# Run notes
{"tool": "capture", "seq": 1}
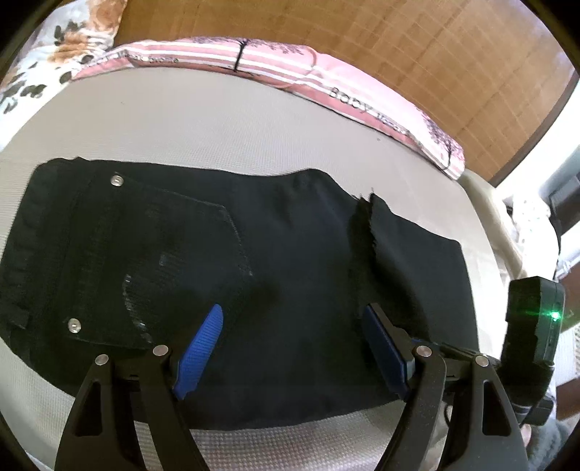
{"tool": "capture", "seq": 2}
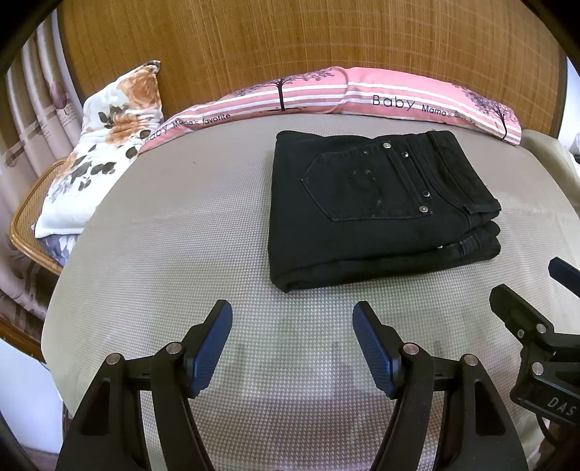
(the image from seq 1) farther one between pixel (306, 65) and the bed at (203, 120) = pixel (306, 65)
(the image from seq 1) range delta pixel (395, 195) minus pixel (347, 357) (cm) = 16.5
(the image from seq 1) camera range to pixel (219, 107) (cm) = 27.5
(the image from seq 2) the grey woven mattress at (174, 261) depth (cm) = 23.8
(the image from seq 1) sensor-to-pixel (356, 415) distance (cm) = 14.6
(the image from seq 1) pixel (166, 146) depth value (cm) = 21.1
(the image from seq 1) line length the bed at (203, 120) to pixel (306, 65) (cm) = 24.0
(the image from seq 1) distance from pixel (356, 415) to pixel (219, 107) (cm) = 41.1
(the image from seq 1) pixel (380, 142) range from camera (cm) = 42.0
